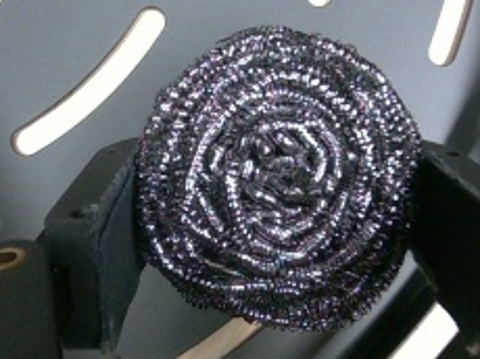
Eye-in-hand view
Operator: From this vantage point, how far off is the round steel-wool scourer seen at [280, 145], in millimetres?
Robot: From the viewpoint of this photo, the round steel-wool scourer seen at [280, 145] is 83 millimetres away.
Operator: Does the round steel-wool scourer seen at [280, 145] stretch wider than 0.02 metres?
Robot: Yes
